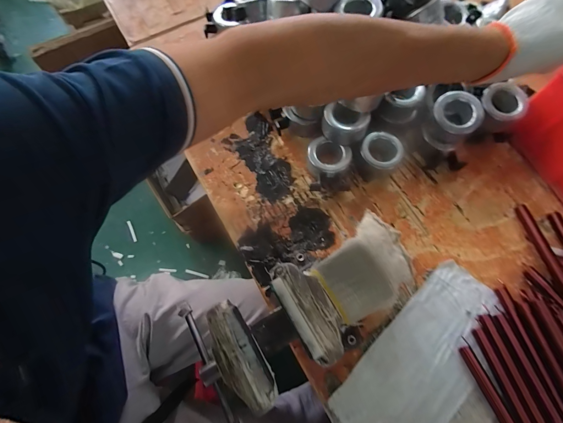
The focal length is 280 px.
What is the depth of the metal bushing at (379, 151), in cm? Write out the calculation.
Edge pixels: (360, 151), (404, 151)
True size ≈ 7.3 cm
Size in pixels = 404 - 360 = 44 px
Distance from the camera = focal length × true size / size in pixels = 280 × 7.3 / 44 = 46.5 cm
